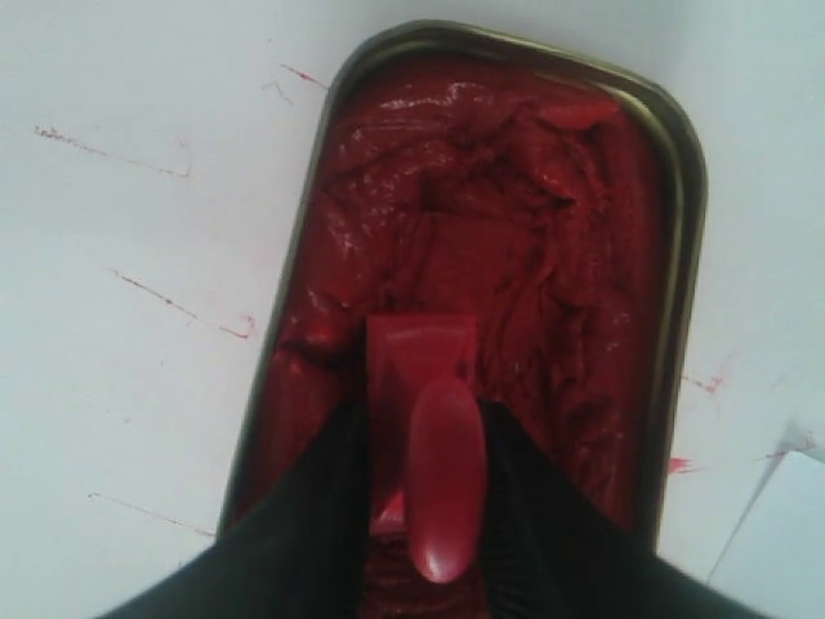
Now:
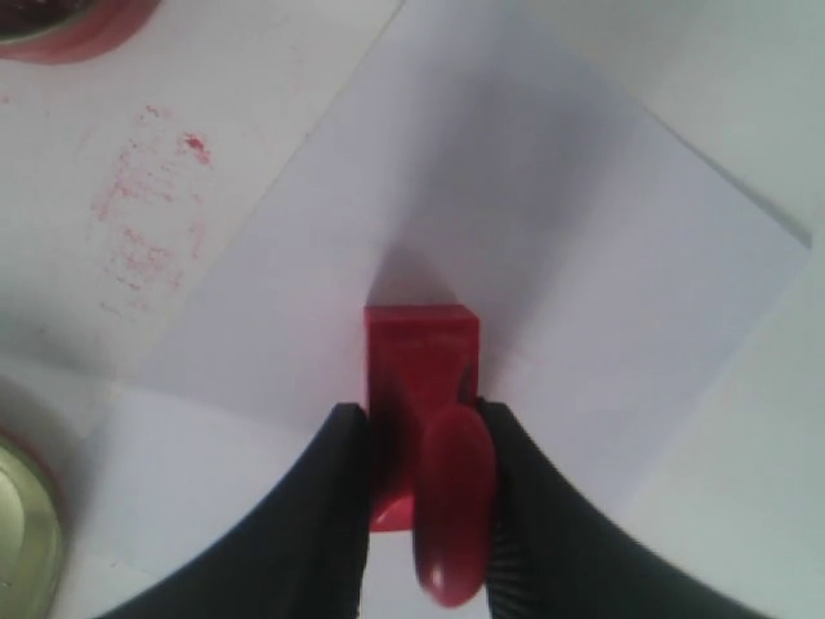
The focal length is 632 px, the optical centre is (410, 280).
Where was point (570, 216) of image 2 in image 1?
out of view
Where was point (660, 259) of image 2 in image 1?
out of view
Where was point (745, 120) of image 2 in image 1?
out of view
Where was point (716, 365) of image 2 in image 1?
out of view
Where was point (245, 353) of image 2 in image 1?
out of view
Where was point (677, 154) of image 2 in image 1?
out of view
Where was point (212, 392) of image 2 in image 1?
out of view
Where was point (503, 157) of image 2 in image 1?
out of view
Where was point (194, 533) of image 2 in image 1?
out of view
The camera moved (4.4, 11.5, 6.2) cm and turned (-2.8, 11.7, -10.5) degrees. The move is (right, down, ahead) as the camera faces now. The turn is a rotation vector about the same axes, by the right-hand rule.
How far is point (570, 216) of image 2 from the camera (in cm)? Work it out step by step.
Same point in image 1: out of view, so can't triangulate
Depth ≈ 13.7 cm
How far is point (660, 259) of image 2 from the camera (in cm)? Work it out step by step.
Same point in image 1: out of view, so can't triangulate
Depth ≈ 14.0 cm
